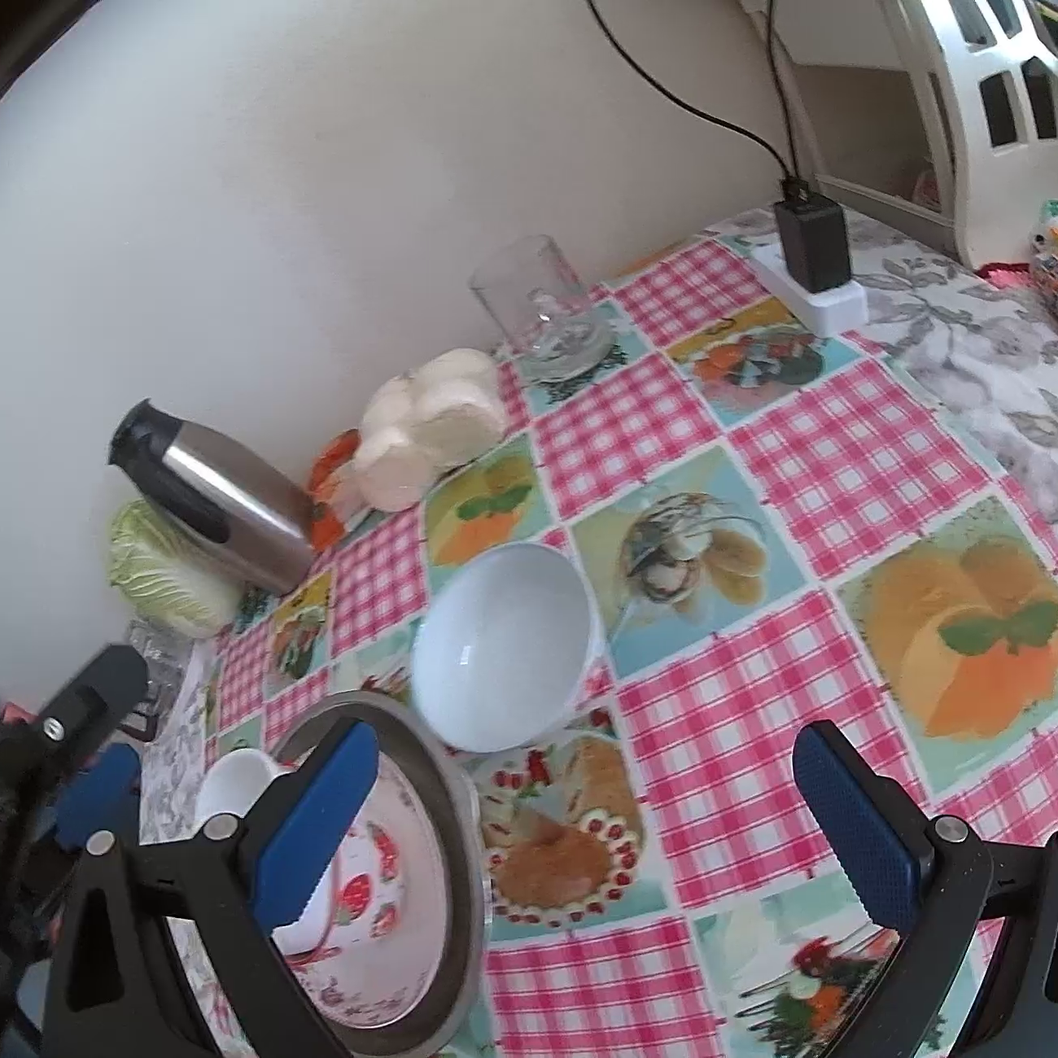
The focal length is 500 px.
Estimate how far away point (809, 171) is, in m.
0.419
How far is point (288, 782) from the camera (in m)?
0.080
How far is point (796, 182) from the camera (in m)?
0.230
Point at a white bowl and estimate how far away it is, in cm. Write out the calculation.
Position in the image: (503, 648)
Edges: (461, 749), (551, 547)
Apparent size = sqrt((551 - 461)**2 + (749 - 547)**2) = 221 px
True size ~ 11.5 cm
Depth = focal length * true size / apparent size = 500 * 11.5 / 221 = 26.0 cm
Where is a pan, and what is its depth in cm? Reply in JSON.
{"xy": [458, 855], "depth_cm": 19.8}
